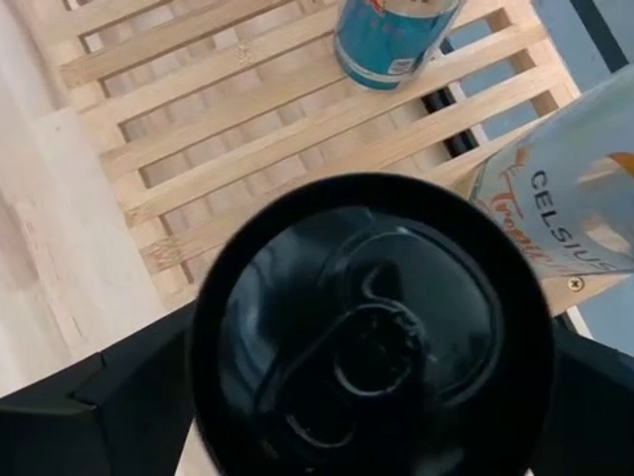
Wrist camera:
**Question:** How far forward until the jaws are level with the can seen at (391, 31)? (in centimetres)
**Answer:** 10.2 cm

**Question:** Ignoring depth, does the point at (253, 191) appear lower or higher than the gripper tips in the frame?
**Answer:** higher

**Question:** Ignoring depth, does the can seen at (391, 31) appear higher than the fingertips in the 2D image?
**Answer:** yes

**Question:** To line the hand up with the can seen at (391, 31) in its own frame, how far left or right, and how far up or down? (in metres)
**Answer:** right 0.025 m / up 0.075 m

